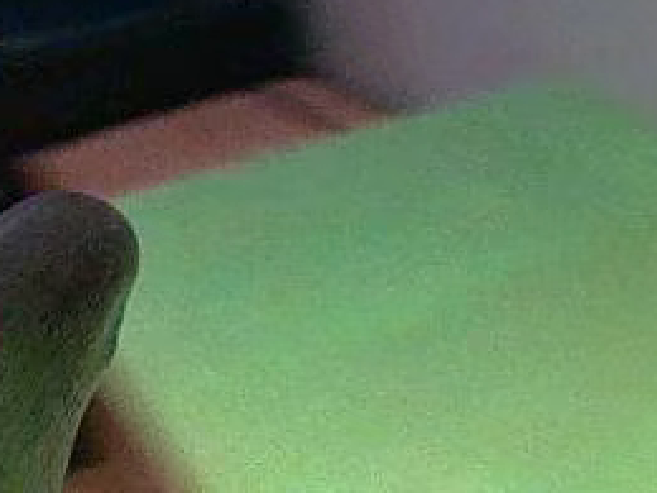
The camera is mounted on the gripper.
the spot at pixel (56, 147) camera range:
96.8 cm.
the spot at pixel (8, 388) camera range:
7.6 cm.
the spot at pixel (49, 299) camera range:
8.4 cm.
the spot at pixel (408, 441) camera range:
46.9 cm.
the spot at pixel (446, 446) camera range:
46.6 cm.
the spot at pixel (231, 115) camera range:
99.6 cm.
